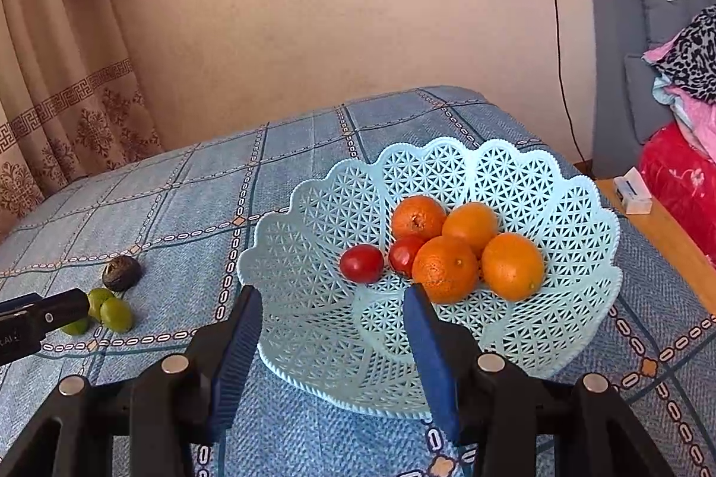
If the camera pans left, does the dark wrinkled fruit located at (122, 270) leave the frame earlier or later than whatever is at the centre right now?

later

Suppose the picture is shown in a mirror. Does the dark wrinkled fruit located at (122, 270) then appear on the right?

yes

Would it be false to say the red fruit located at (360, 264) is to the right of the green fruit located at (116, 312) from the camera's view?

no

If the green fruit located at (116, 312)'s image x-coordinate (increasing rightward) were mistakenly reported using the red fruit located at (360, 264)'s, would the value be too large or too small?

too large

